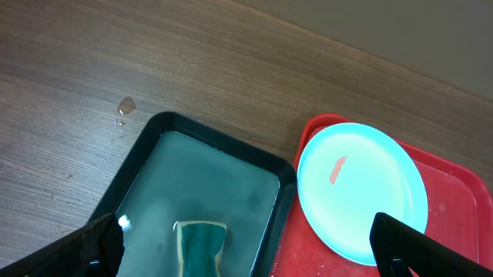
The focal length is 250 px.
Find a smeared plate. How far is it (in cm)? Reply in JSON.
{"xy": [353, 157], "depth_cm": 35.8}
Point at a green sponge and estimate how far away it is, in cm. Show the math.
Location: (201, 234)
Endpoints: (177, 248), (222, 248)
Apparent span = 222 − 177 = 45 px
Real span ≈ 4.8 cm
Depth = focal length × real span / apparent span = 250 × 4.8 / 45 = 26.7 cm
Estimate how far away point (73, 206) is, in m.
0.276
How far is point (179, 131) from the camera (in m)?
0.325
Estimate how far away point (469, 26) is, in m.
0.367
